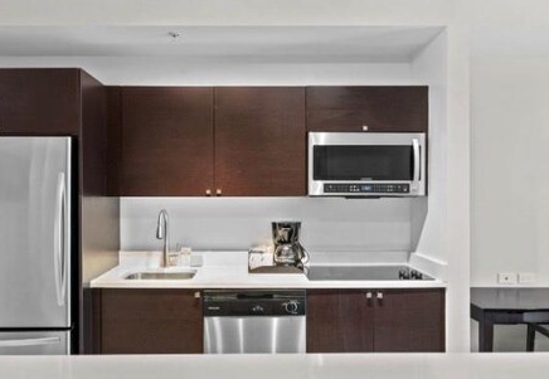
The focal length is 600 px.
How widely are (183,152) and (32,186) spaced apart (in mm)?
946

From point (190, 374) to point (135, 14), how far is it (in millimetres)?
2332

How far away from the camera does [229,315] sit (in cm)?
322

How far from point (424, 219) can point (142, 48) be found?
2.00 metres

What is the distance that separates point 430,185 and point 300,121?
2.79 ft

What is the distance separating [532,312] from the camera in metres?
3.36

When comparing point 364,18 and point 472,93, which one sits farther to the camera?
point 472,93

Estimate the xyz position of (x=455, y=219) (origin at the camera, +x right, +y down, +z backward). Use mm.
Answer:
(963, 162, -3295)

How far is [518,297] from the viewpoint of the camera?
368 centimetres

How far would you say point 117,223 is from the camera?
3.80 m

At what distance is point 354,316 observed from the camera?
10.7ft

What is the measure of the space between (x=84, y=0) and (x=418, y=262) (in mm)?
2466

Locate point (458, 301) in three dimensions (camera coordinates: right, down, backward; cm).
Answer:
(99, 60, -330)

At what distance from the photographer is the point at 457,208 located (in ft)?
10.8

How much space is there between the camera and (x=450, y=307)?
3303 millimetres

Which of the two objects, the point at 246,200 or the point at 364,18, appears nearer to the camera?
the point at 364,18

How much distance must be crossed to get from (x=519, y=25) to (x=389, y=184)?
3.59ft

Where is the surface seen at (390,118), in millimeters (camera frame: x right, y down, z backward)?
(682, -415, -3599)

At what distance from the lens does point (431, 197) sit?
3.59 meters

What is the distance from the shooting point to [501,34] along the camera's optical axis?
3.48 metres
